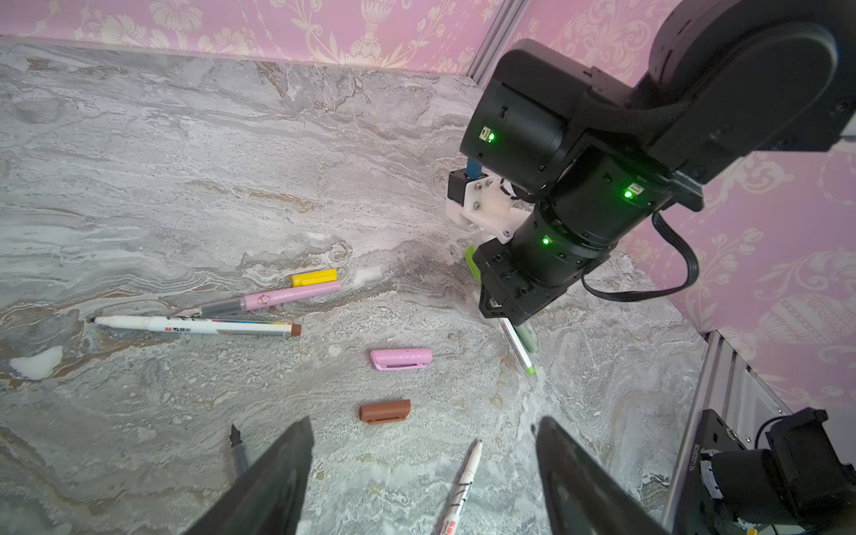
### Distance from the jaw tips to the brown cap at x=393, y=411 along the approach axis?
Looks like 11cm.

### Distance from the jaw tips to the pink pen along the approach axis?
Looks like 14cm.

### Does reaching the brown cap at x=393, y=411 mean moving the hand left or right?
Left for the brown cap at x=393, y=411.

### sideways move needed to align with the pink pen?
It comes to 15cm left.

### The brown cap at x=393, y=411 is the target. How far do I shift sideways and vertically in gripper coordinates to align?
Go 2cm left and 13cm down.

